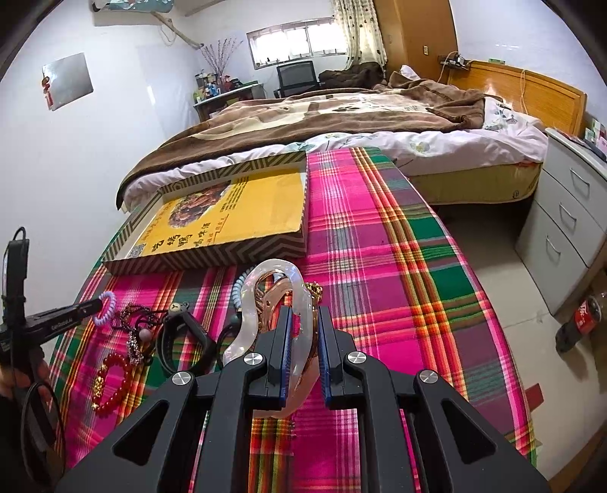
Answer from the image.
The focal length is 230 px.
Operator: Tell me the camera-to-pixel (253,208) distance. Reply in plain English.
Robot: Pixel (253,208) appears at a camera distance of 32.6 centimetres.
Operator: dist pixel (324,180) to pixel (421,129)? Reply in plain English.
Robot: The distance of pixel (324,180) from pixel (421,129) is about 59.6 centimetres.
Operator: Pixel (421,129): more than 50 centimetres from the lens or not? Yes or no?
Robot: Yes.
